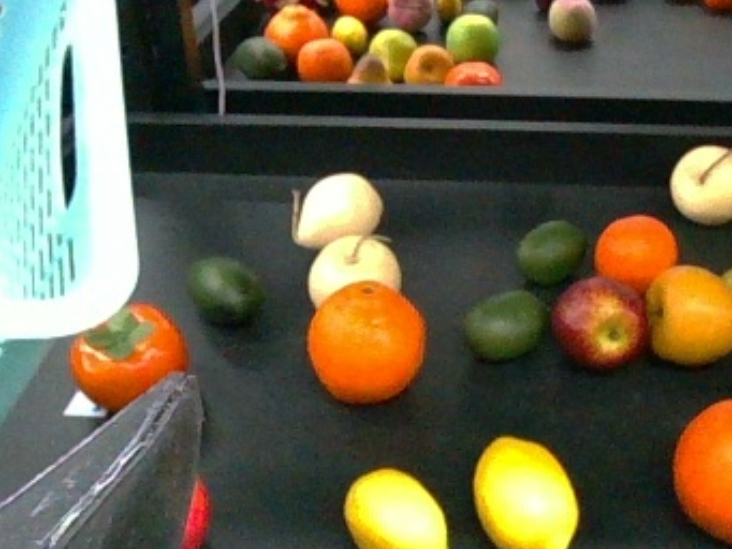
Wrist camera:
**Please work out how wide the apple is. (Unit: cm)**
About 8.2 cm

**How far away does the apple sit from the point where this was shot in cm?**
About 73.6 cm

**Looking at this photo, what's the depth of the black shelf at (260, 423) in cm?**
About 71.1 cm

